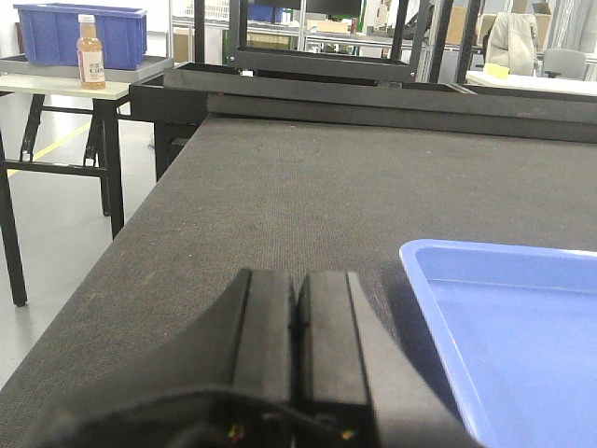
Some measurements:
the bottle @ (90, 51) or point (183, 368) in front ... point (183, 368)
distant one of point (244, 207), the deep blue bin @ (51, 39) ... deep blue bin @ (51, 39)
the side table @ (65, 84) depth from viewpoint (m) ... 1.21
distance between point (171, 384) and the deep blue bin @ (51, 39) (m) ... 1.40
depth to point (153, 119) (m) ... 1.23
